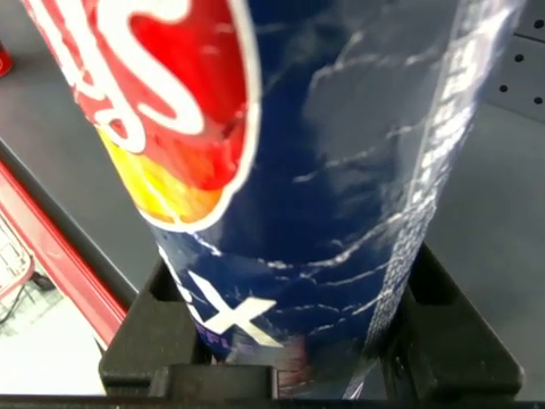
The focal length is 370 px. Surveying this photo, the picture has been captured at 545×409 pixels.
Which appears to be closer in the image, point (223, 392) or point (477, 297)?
point (223, 392)

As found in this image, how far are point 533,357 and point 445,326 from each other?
0.419ft

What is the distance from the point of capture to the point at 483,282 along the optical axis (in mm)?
194

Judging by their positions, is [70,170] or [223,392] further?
[70,170]

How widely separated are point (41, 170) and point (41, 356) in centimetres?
112.5

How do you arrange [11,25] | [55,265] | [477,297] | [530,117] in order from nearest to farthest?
[477,297]
[55,265]
[530,117]
[11,25]

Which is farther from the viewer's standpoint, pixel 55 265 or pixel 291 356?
pixel 55 265

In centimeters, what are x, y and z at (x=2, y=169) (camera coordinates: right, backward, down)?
(-19.4, -25.7, -2.5)

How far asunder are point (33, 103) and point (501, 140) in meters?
0.378

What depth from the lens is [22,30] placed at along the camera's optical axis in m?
0.416

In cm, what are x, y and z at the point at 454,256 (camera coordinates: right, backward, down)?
(9.9, -20.5, 2.8)

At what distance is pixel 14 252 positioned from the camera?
1232 millimetres

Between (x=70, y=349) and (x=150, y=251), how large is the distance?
1143 millimetres

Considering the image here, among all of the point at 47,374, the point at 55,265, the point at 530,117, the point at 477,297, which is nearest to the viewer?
the point at 477,297

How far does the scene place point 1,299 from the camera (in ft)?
3.988

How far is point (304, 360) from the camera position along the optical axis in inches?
3.01

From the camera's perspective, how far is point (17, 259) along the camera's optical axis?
1.225 m

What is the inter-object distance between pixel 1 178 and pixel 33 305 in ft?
3.905

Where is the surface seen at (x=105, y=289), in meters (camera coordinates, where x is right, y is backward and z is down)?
(-0.091, -0.198, 0.046)

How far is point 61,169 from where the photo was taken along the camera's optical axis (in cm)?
25.5

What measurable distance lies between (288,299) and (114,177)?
22.1 cm

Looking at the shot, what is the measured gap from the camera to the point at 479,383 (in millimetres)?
69

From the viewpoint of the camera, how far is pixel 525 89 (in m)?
0.284
